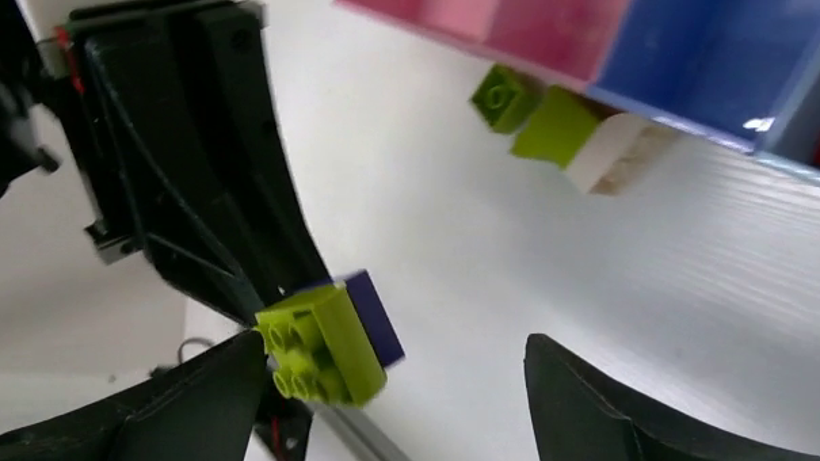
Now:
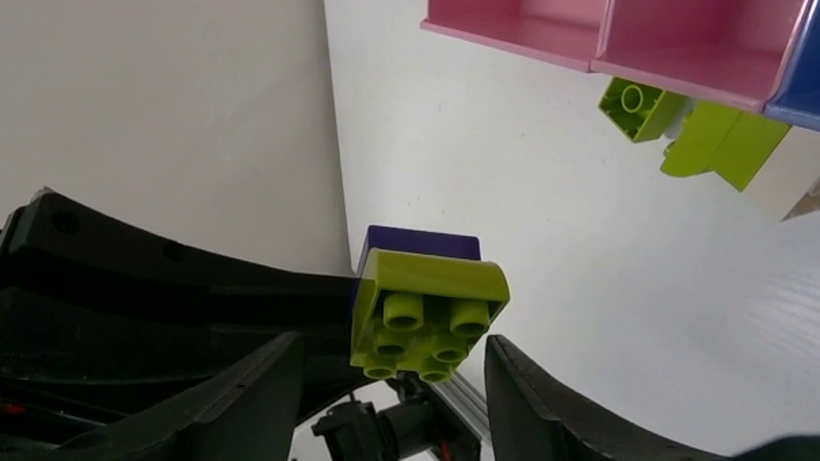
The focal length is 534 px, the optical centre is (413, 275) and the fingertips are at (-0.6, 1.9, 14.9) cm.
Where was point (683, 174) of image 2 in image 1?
[524, 155]
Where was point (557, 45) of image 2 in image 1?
[448, 30]
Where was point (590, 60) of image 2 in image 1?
[472, 43]
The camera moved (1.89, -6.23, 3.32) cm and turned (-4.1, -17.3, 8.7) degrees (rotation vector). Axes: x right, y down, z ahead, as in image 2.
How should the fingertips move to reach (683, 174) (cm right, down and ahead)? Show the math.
In image 1: (524, 155)
Lens distortion: small
Without the rotation = (524, 155) rotated by (4.1, 17.3, -8.7) degrees = (687, 67)
Parallax in y = 67 - 174 = -107 px
Pixels from centre = 67 - 275 = -208 px
Depth = (focal length × move down - pixels from centre × move ahead) / parallax = (534 × (-6.23) - (-208) × 3.32) / (-107) = (-3326.82 - (-690.56)) / (-107) = -2636.26 / (-107) = 24.6 cm
Right of the camera = (x - centre x) × depth / focal length = (683 - 413) × 24.6 / 534 = 12.4 cm
Down from the camera = (y - centre y) × depth / focal length = (174 - 275) × 24.6 / 534 = -4.7 cm
Offset = (right, down, depth) - fingertips = (12.4, -4.7, 24.6) - (-0.6, 1.9, 14.9) = (13.0, -6.6, 9.7) cm
Between the fingers? no
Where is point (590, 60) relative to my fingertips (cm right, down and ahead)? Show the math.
In image 1: (472, 43)
Lens distortion: small
Without the rotation = (472, 43) rotated by (4.1, 17.3, -8.7) degrees = (606, -44)
Parallax in y = -44 - 60 = -104 px
Pixels from centre = -44 - 275 = -319 px
Depth = (focal length × move down - pixels from centre × move ahead) / parallax = (534 × (-6.23) - (-319) × 3.32) / (-104) = (-3326.82 - (-1059.08)) / (-104) = -2267.74 / (-104) = 21.8 cm
Right of the camera = (x - centre x) × depth / focal length = (590 - 413) × 21.8 / 534 = 7.2 cm
Down from the camera = (y - centre y) × depth / focal length = (60 - 275) × 21.8 / 534 = -8.8 cm
Offset = (right, down, depth) - fingertips = (7.2, -8.8, 21.8) - (-0.6, 1.9, 14.9) = (7.8, -10.7, 6.9) cm
Between the fingers? no
